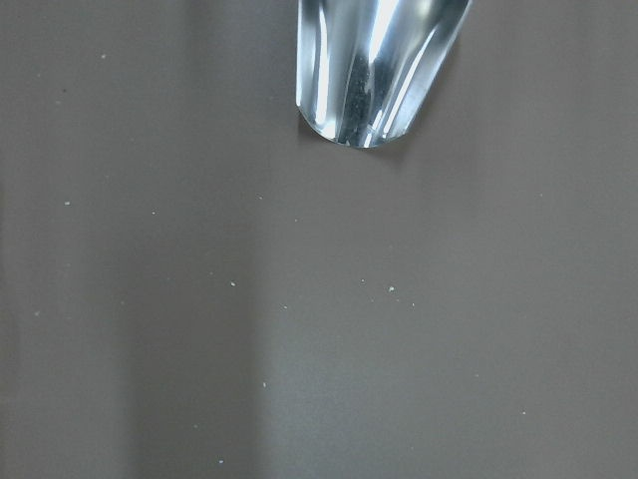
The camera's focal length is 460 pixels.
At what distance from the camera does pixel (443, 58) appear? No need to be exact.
27 centimetres
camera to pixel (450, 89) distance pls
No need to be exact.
29 centimetres
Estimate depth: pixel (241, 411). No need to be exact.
31 centimetres
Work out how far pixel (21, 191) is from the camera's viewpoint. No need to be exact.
30 centimetres
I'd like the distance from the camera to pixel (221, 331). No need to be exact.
30 centimetres
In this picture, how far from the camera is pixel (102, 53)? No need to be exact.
29 centimetres
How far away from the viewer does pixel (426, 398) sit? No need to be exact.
31 centimetres
